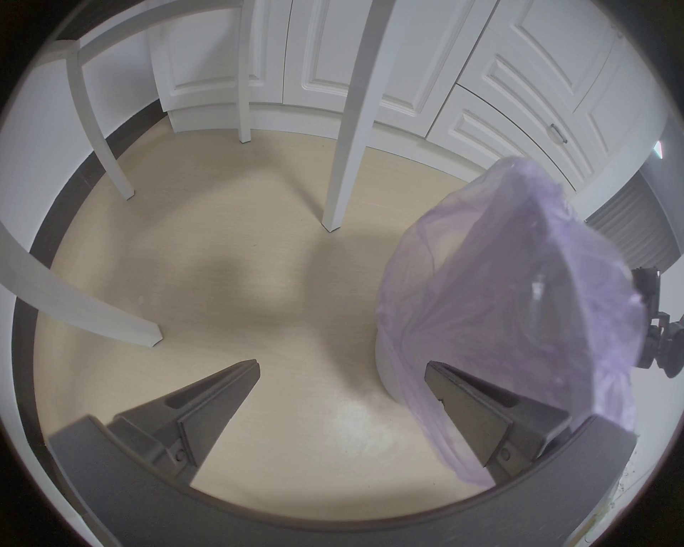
Q: Less than 20cm from the camera: is that where the surface at column 230, row 270 is?
(A) No (B) Yes
A: (A) No
Q: Which of the surface at column 456, row 159 and the surface at column 358, row 257 is at the front, depth-wise?
(A) the surface at column 456, row 159 (B) the surface at column 358, row 257
A: (B) the surface at column 358, row 257
Q: What's the depth of the surface at column 347, row 246 in this frame?
(A) 19cm (B) 31cm
A: (B) 31cm
Q: Say the depth of the surface at column 387, row 429.
(A) 20cm (B) 13cm
A: (A) 20cm
Q: Estimate the camera's range to the surface at column 227, row 128.
(A) 69cm (B) 115cm (C) 42cm
A: (C) 42cm
Q: From where this photo was taken, how far away is the surface at column 322, row 120?
(A) 42cm (B) 78cm (C) 148cm
A: (A) 42cm
Q: how far between the surface at column 456, row 159 and the surface at column 322, row 120
(A) 92cm (B) 42cm
A: (B) 42cm
Q: Roughly how far is the surface at column 358, row 257 from the surface at column 230, row 270 in the actual scene?
(A) 36cm (B) 20cm
A: (B) 20cm
